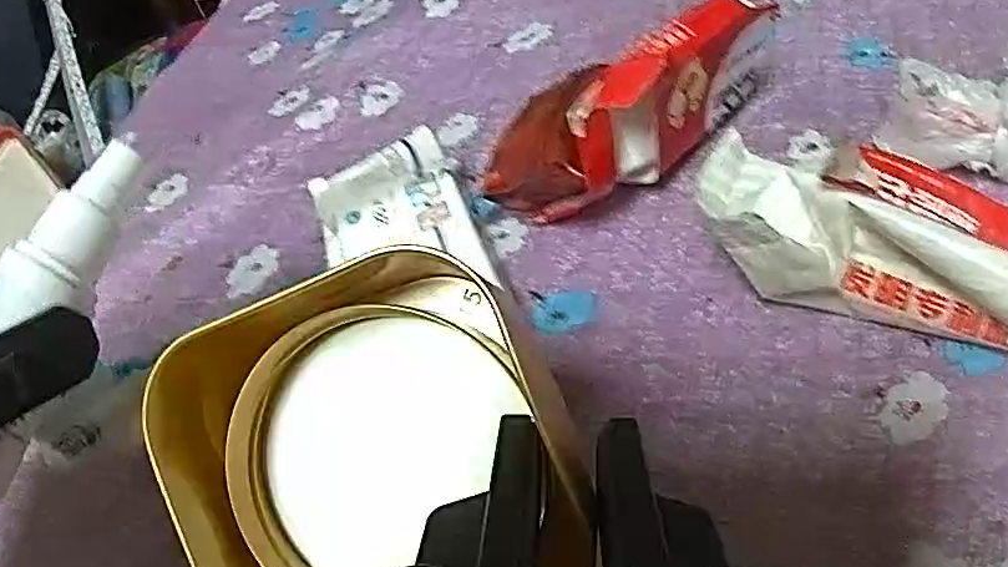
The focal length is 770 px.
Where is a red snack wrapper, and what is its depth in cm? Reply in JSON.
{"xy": [614, 125], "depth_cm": 22.1}
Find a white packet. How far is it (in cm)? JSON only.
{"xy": [891, 242], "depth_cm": 17.9}
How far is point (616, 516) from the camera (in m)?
0.09
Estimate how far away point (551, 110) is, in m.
0.25
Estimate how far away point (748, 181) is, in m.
0.22
